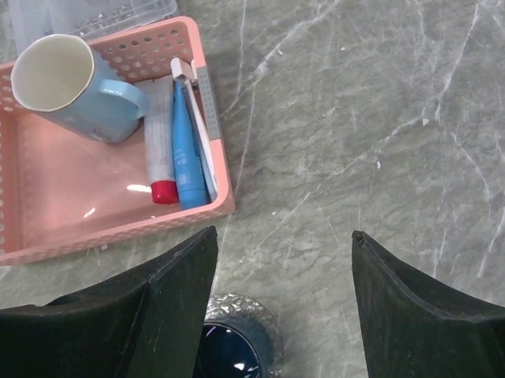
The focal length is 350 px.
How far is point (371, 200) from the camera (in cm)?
38.9
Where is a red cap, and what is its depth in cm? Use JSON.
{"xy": [163, 188], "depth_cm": 38.2}
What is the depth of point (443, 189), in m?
0.384
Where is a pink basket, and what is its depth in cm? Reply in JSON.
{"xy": [62, 203], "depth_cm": 42.1}
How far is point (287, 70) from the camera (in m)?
0.433
